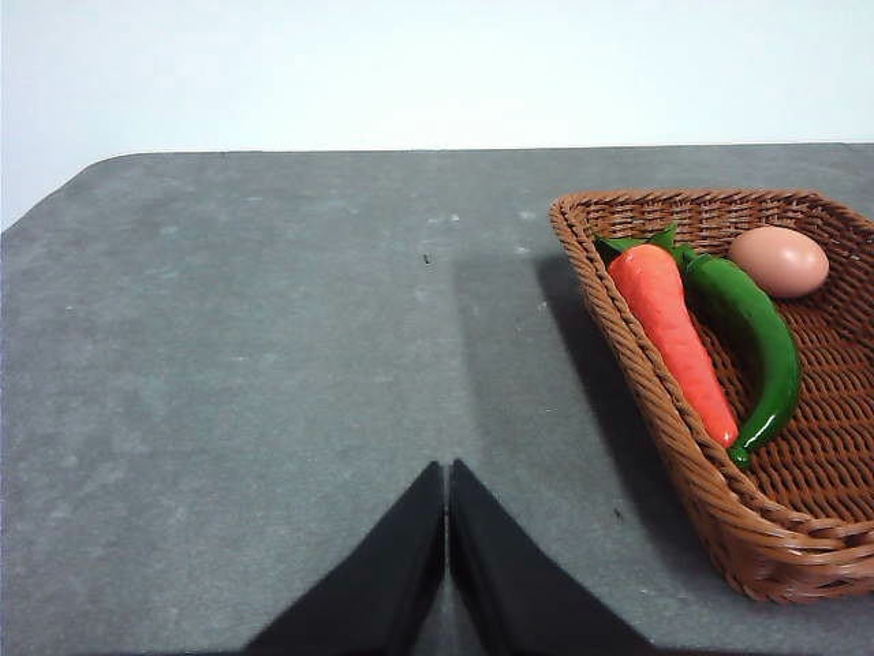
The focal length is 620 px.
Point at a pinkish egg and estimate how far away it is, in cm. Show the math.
Pixel: (779, 261)
Endpoints: (751, 229), (815, 290)
Apparent span = sqrt((815 - 751)**2 + (290 - 229)**2) = 88 px
Actual span ~ 5.5 cm
Distance = focal length * actual span / apparent span = 620 * 5.5 / 88 = 38.8 cm
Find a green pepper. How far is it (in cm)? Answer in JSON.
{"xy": [758, 335], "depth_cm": 32.2}
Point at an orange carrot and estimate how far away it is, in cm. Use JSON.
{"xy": [676, 335], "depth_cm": 31.3}
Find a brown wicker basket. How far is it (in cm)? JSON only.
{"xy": [656, 412], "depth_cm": 23.4}
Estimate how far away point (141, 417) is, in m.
0.32
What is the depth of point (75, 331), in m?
0.39
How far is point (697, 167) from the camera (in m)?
0.68
